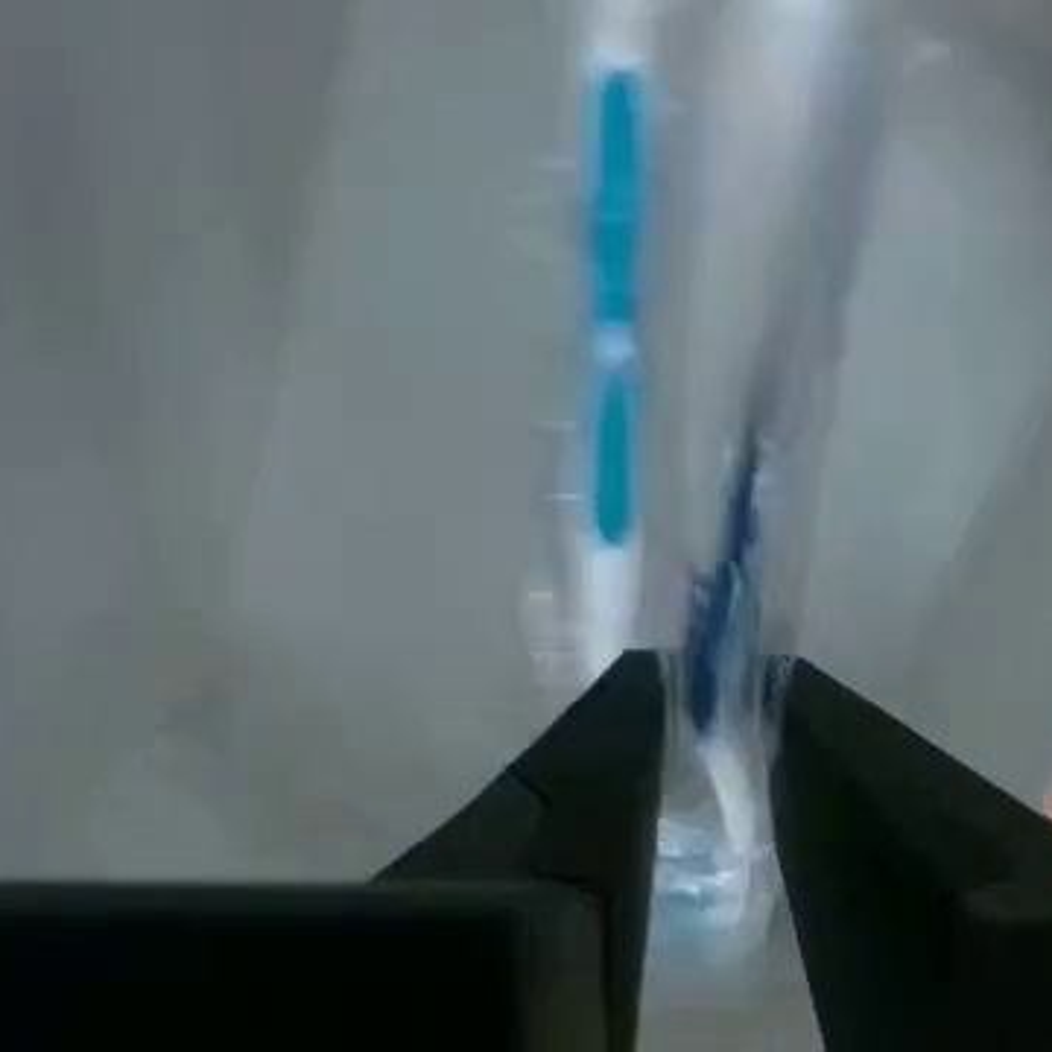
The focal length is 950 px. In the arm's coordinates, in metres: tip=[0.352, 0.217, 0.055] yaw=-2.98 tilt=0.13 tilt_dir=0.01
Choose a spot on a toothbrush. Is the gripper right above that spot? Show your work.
Toothbrush: pixel (606, 273)
Where the gripper would land: (730, 517)
Gap right in the picture ≈ -0.022 m
Gap up in the picture ≈ 0.041 m
Picture right, in the arm's axes = (cos(yaw), sin(yaw)) = (cos(-2.98), sin(-2.98)) = (-0.987, -0.161)
Picture up, in the arm's axes = (-sin(yaw), cos(yaw)) = (0.161, -0.987)
Move = gap right * picture right + gap up * picture up = -0.022 * (-0.987, -0.161) + 0.041 * (0.161, -0.987) = (0.028, -0.037) m
Target = tip + move = (0.352, 0.217) + (0.028, -0.037) = (0.380, 0.180) m
Distance to move = sqrt(0.028^2 + (-0.037)^2) = 0.046 m
Lined up (within 0.02 m)? 0.046 >= 0.02, so no
